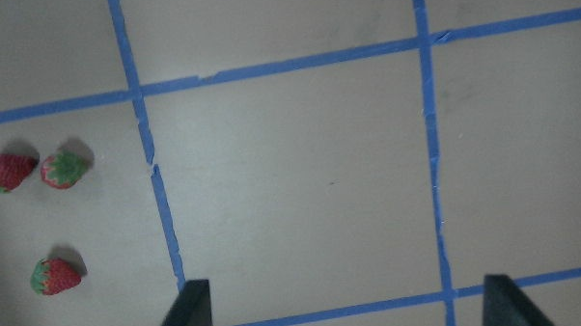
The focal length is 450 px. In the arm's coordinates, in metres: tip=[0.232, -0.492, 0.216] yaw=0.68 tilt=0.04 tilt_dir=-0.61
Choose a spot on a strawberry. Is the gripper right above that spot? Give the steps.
Strawberry: at (54, 276)
Where the gripper would land: (323, 152)
Error right in the picture ≈ -0.234 m
Error up in the picture ≈ -0.099 m
Picture right, in the arm's axes = (cos(yaw), sin(yaw)) = (cos(0.68), sin(0.68)) = (0.778, 0.629)
Picture up, in the arm's axes = (-sin(yaw), cos(yaw)) = (-0.629, 0.778)
Move = error right × picture right + error up × picture up = -0.234 × (0.778, 0.629) + (-0.099) × (-0.629, 0.778) = (-0.120, -0.224) m
New position = tip + move = (0.232, -0.492) + (-0.120, -0.224) = (0.112, -0.716) m
Distance to move = √((-0.120)² + (-0.224)²) = 0.254 m
Lined up (within 0.02 m)? 0.254 ≥ 0.02, so no
